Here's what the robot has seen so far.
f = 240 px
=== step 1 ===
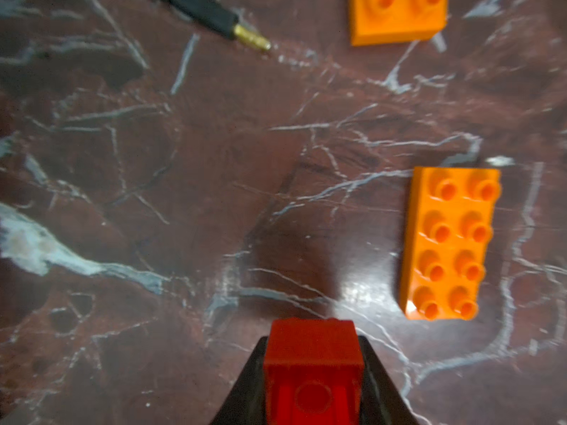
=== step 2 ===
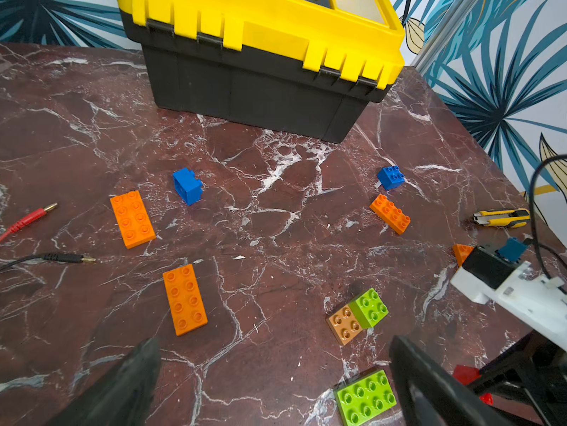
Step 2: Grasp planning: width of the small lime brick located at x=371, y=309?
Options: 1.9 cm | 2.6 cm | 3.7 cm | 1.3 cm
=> 3.7 cm
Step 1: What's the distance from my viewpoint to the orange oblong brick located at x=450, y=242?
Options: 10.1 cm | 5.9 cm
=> 10.1 cm
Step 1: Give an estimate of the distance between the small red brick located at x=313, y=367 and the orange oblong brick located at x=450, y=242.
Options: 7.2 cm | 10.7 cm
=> 7.2 cm
